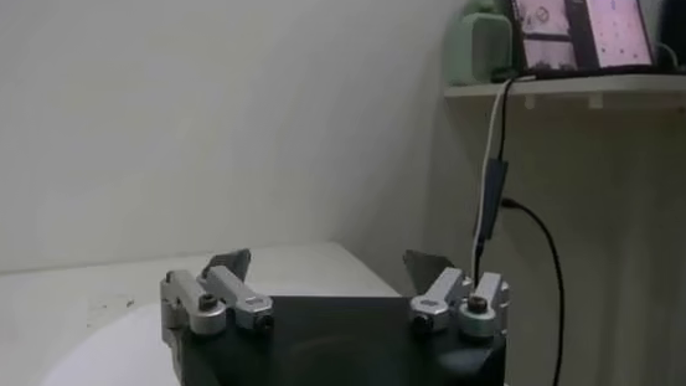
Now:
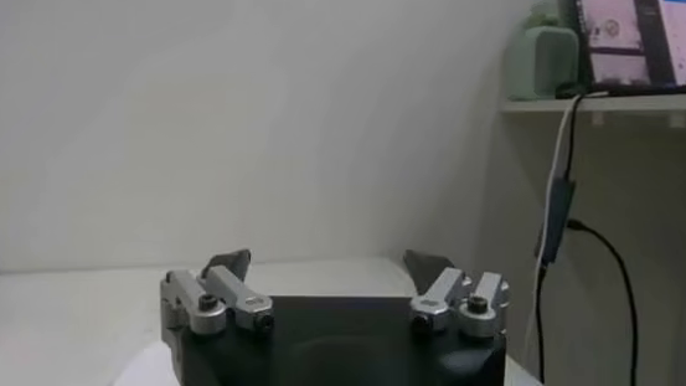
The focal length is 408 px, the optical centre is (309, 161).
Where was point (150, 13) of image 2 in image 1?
[79, 0]
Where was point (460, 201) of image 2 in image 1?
[406, 185]
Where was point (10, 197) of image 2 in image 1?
out of view
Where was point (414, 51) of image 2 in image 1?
[357, 38]
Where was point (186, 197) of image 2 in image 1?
[128, 192]
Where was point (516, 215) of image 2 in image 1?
[460, 196]
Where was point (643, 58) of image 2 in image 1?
[570, 44]
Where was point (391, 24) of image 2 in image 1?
[332, 11]
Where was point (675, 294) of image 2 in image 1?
[603, 263]
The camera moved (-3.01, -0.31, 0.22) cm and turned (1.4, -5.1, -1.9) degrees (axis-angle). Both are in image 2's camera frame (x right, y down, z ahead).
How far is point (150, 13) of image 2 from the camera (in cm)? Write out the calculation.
Match in image 1: (79, 0)
Lens distortion: small
Corrected for the turn = (79, 0) rotated by (-1.4, 5.1, 1.9) degrees = (131, 12)
Parallax in x = 131 - 150 = -19 px
Pixels from centre = 131 - 309 = -178 px
Depth = (focal length * move right - pixels from centre * move ahead) / parallax = (408 * (-3.01) - (-178) * 0.22) / (-19) = (-1228.08 - (-39.16)) / (-19) = -1188.92 / (-19) = 62.6 cm
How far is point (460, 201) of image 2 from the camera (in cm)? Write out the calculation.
Match in image 1: (406, 185)
Lens distortion: small
Corrected for the turn = (406, 185) rotated by (-1.4, 5.1, 1.9) degrees = (444, 200)
Parallax in x = 444 - 460 = -16 px
Pixels from centre = 444 - 309 = 135 px
Depth = (focal length * move right - pixels from centre * move ahead) / parallax = (408 * (-3.01) - 135 * 0.22) / (-16) = (-1228.08 - 29.7) / (-16) = -1257.78 / (-16) = 78.6 cm
